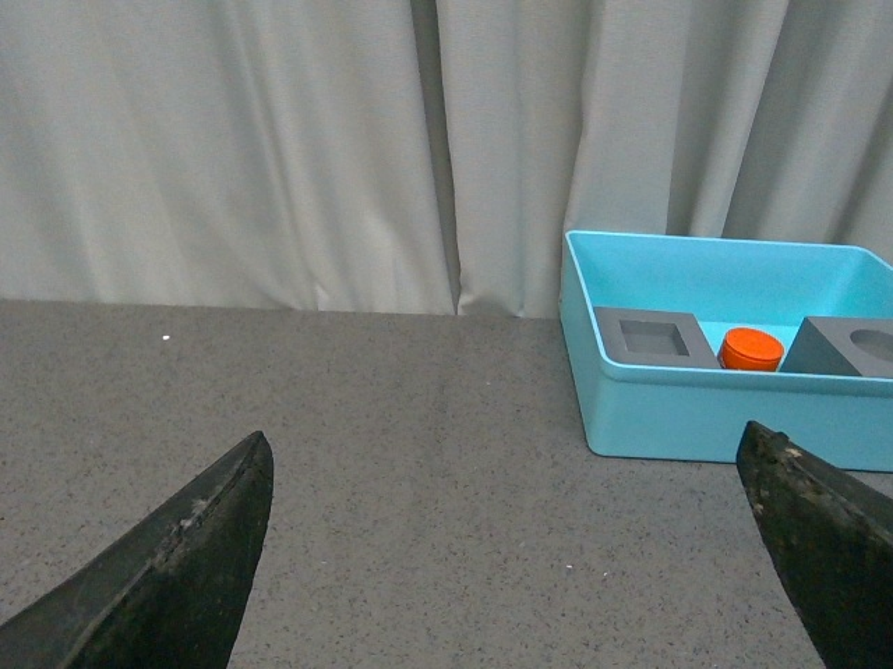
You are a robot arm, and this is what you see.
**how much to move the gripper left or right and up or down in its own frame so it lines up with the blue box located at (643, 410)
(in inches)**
right: 6 in, down: 7 in

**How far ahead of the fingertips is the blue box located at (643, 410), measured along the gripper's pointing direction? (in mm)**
263 mm

